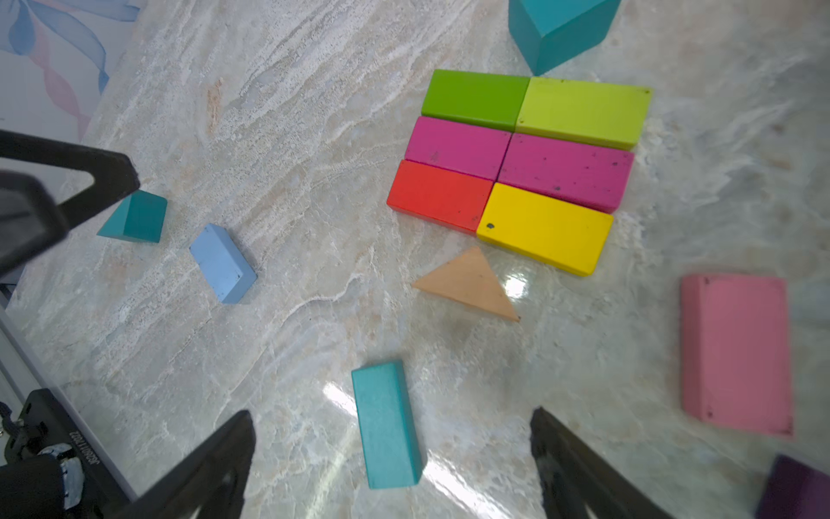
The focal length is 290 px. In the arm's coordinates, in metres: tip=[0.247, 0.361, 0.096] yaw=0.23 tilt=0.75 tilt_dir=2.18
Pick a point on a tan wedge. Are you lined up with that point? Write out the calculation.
Tan wedge: pixel (469, 287)
Going straight down, the gripper lands at: (444, 382)
Gap right in the picture ≈ 0.019 m
Gap up in the picture ≈ 0.048 m
Picture right, in the arm's axes = (cos(yaw), sin(yaw)) = (cos(0.23), sin(0.23)) = (0.974, 0.228)
Picture up, in the arm's axes = (-sin(yaw), cos(yaw)) = (-0.228, 0.974)
Move = gap right × picture right + gap up × picture up = 0.019 × (0.974, 0.228) + 0.048 × (-0.228, 0.974) = (0.008, 0.051) m
Goal = tip + move = (0.247, 0.361) + (0.008, 0.051) = (0.255, 0.412) m
Distance to move = √(0.008² + 0.051²) = 0.052 m
Lined up (within 0.02 m)? 0.052 ≥ 0.02, so no
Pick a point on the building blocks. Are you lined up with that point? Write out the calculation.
Building blocks: pixel (512, 167)
Going straight down, the gripper lands at: (444, 382)
Gap right in the picture ≈ 0.045 m
Gap up in the picture ≈ 0.114 m
Picture right, in the arm's axes = (cos(yaw), sin(yaw)) = (cos(0.23), sin(0.23)) = (0.974, 0.228)
Picture up, in the arm's axes = (-sin(yaw), cos(yaw)) = (-0.228, 0.974)
Move = gap right × picture right + gap up × picture up = 0.045 × (0.974, 0.228) + 0.114 × (-0.228, 0.974) = (0.018, 0.121) m
Goal = tip + move = (0.247, 0.361) + (0.018, 0.121) = (0.265, 0.482) m
Distance to move = √(0.018² + 0.121²) = 0.122 m
Lined up (within 0.02 m)? 0.122 ≥ 0.02, so no
